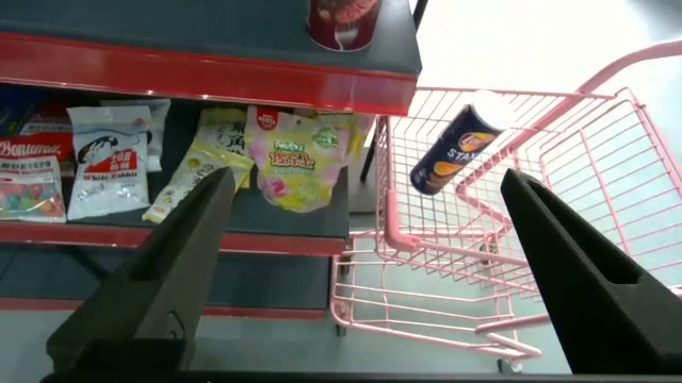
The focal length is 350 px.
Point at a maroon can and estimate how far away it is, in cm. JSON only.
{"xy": [342, 19], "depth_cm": 29.1}
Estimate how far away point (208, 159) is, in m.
0.70
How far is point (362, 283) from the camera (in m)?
1.15
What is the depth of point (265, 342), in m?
1.04
